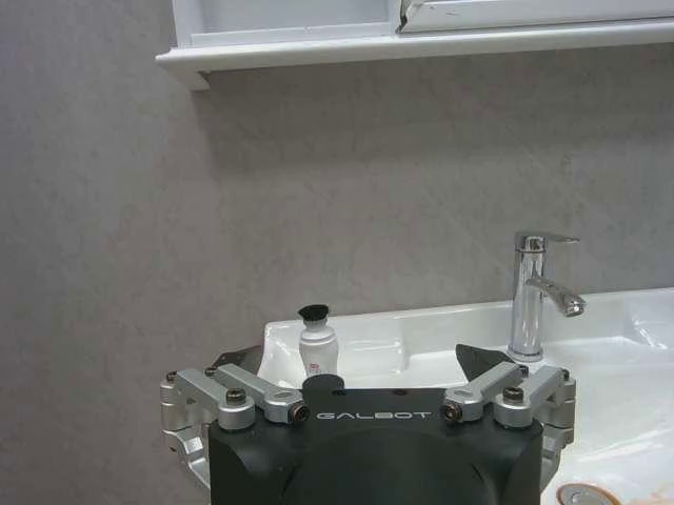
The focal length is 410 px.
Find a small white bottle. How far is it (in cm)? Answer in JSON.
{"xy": [319, 347], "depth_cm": 42.9}
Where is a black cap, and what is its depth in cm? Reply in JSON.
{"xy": [312, 312], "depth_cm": 43.6}
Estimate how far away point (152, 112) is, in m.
0.610
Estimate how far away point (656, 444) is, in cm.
55.7
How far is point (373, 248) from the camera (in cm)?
65.6
